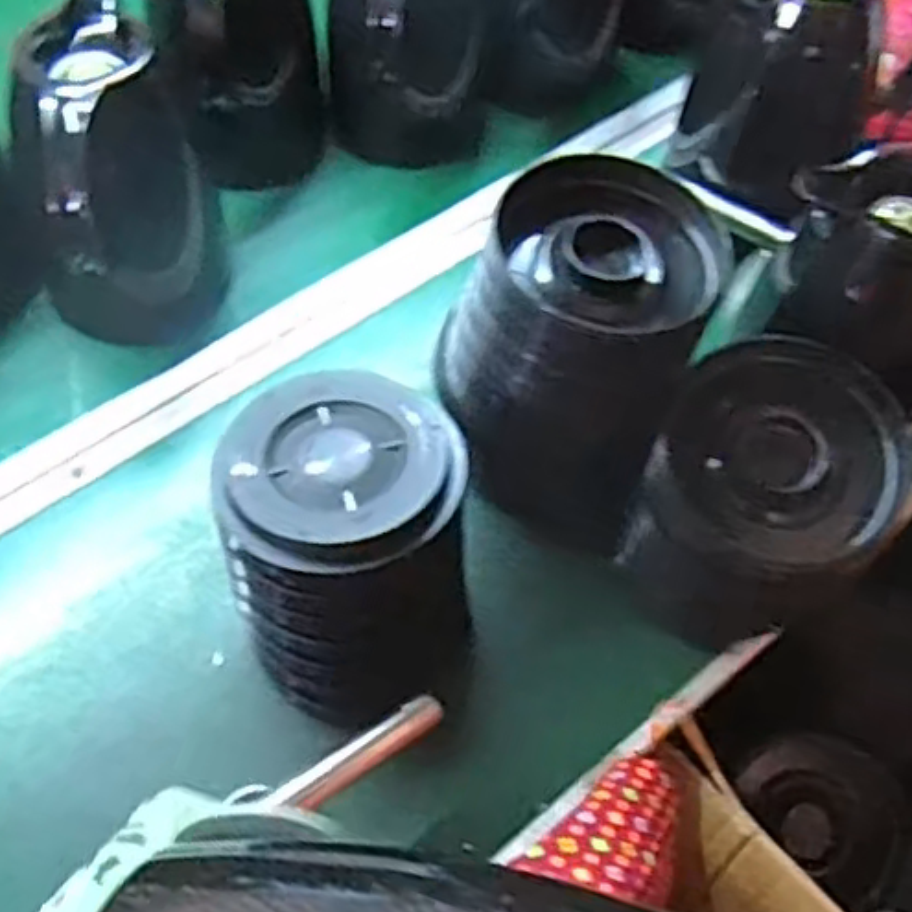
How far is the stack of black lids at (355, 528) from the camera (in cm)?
57.0
